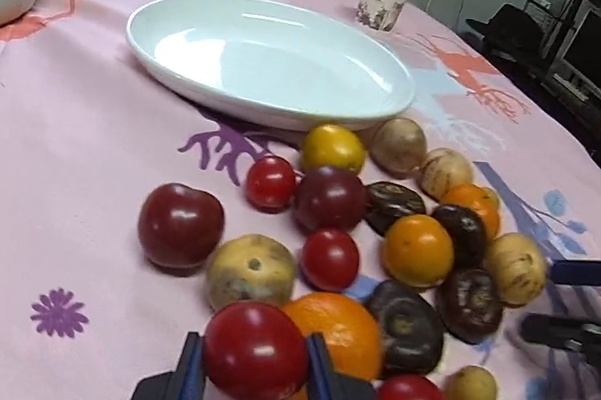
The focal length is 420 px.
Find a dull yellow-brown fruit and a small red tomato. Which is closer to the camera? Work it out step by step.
Dull yellow-brown fruit: at (470, 389), depth: about 15.9 cm
Small red tomato: at (254, 350), depth: about 10.5 cm
Depths: 10.5 < 15.9
Closer to the camera: small red tomato
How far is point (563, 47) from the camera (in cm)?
121.0
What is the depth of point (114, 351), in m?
0.162
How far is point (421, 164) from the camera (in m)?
0.281
